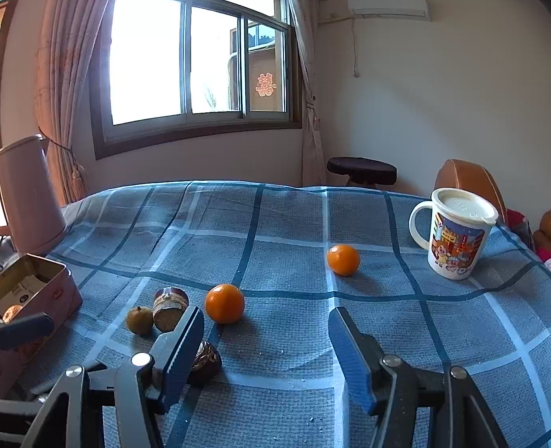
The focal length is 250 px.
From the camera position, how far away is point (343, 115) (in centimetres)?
224.1

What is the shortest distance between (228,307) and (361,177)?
1874mm

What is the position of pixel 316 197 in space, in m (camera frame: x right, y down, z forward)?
(0.063, -0.041, 0.371)

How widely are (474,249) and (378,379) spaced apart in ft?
0.858

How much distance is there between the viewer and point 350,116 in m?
2.199

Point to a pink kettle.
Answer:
[20,195]

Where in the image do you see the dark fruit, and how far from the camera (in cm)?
[206,361], 14.5 cm

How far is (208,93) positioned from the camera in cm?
147.6

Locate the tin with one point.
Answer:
(14, 291)

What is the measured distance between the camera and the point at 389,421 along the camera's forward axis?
44 mm

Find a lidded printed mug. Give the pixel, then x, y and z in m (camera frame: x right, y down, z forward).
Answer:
(456, 233), at (0.210, 0.006, 0.228)

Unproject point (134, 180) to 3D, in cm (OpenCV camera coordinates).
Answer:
(-73.5, -24.6, 112.6)

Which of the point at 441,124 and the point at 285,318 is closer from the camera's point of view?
the point at 285,318

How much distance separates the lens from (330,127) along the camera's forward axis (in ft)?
7.739

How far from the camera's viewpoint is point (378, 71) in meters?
1.850

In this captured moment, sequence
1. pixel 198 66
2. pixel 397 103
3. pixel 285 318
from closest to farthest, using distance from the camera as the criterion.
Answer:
1. pixel 285 318
2. pixel 198 66
3. pixel 397 103

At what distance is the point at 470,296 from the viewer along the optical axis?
21.6 cm

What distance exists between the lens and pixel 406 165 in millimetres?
2045

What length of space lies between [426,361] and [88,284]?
1.249 feet

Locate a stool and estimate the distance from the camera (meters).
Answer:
(362,169), 1.800 meters

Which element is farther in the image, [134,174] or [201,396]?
[134,174]

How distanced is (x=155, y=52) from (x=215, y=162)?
84.8 centimetres
